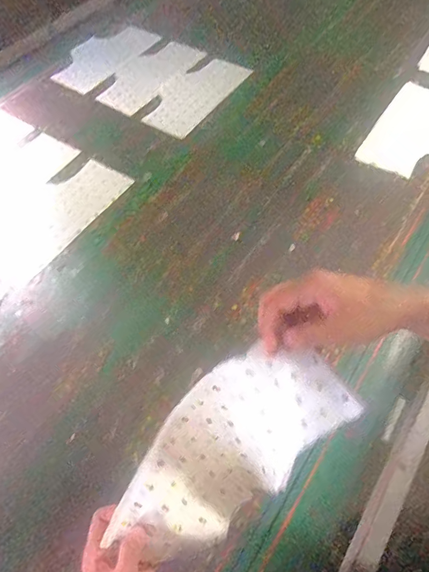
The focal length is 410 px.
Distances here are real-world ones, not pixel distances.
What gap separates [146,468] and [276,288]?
23.1cm

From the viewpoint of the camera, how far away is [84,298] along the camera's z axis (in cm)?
73.4

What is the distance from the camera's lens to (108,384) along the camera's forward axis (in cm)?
66.2

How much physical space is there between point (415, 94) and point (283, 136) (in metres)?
0.433

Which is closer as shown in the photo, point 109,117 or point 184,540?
point 184,540

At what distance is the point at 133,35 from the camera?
4.239 feet

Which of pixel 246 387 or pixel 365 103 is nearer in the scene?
pixel 246 387

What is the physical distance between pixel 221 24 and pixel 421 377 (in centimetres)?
136.1

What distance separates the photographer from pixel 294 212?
33.85 inches

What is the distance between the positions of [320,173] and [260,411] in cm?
64.4

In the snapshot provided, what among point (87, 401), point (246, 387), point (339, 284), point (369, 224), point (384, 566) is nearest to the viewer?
point (339, 284)

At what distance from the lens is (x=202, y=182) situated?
899mm

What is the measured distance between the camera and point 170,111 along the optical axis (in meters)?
1.042

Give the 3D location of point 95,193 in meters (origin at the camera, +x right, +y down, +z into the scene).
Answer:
(-0.256, -0.198, 0.891)

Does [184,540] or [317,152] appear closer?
[184,540]

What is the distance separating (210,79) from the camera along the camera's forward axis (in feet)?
3.702

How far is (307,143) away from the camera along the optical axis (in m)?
0.979

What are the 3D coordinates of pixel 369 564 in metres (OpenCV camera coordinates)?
(0.202, 0.364, 0.540)

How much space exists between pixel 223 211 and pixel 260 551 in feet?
1.959

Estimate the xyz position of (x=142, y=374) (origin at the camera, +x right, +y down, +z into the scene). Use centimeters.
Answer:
(-11.8, 14.5, 67.4)

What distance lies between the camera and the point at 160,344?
70.1 centimetres

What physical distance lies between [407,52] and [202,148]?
2.204 ft

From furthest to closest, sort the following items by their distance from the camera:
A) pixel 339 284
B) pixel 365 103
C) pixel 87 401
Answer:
1. pixel 365 103
2. pixel 87 401
3. pixel 339 284
